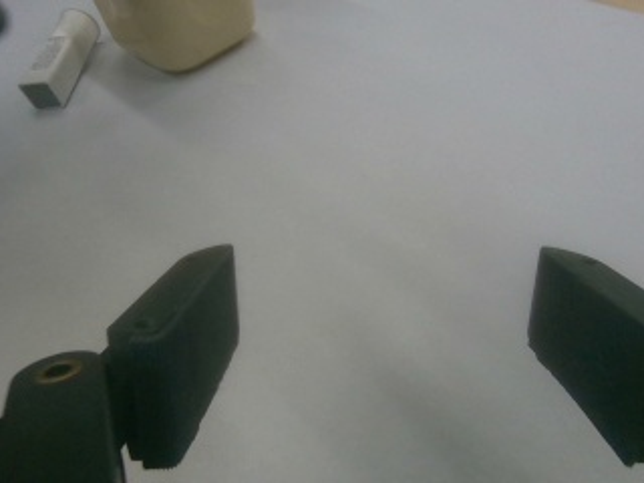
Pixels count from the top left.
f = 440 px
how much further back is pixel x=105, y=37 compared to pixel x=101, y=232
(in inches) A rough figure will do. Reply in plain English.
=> My estimate is 5 inches.
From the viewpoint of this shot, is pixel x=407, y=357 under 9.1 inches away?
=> yes
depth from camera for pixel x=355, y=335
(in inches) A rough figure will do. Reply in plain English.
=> Around 7 inches.
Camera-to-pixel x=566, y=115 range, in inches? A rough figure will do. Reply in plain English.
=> Pixel x=566, y=115 sits about 9 inches away.
